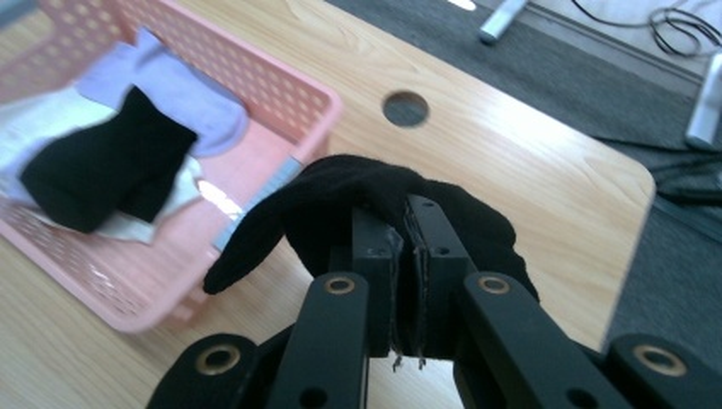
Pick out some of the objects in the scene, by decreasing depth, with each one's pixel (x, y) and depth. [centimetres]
1. black cable: [690, 24]; 136.1 cm
2. purple sock: [177, 89]; 36.7 cm
3. pink plastic basket: [133, 287]; 29.3 cm

